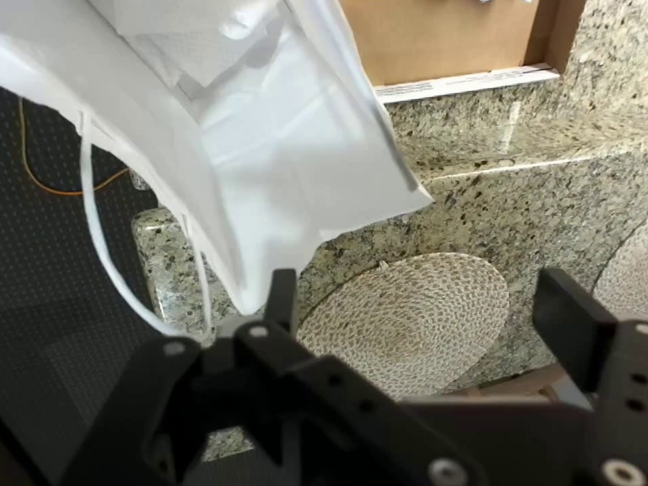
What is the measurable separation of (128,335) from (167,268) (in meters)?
1.432

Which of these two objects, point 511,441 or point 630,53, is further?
point 630,53

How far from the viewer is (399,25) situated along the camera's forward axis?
1.895 ft

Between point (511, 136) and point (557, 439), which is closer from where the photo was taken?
point (557, 439)

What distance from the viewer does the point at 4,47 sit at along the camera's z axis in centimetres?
20.2

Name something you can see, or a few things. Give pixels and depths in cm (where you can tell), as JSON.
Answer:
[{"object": "bag", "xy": [298, 175]}, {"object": "shallow cardboard tray", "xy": [446, 40], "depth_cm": 60.8}]

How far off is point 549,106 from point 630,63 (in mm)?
131

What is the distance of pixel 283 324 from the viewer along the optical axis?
0.127 metres

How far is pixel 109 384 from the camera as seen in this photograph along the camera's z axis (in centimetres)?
197.8

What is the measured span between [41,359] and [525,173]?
1.800 m

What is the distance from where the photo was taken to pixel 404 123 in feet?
2.190

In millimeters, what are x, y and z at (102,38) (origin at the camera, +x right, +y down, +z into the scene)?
(-166, -153, 373)

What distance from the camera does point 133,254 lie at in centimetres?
163.5

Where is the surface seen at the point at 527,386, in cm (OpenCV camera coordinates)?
(60.4, 42.6, 146.3)

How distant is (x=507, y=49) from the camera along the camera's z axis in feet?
2.103

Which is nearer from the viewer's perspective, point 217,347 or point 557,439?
point 557,439

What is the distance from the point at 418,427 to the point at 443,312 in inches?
27.69

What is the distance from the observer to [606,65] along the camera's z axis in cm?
70.9
